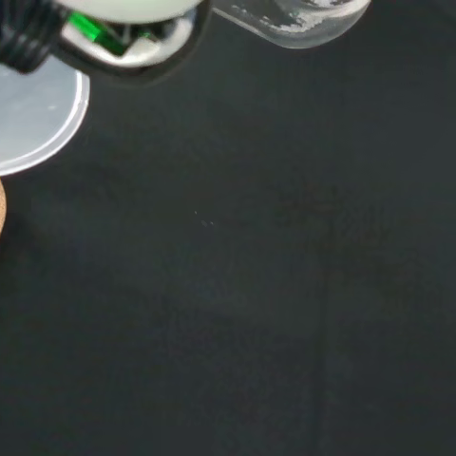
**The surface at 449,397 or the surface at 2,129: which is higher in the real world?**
It's the surface at 2,129.

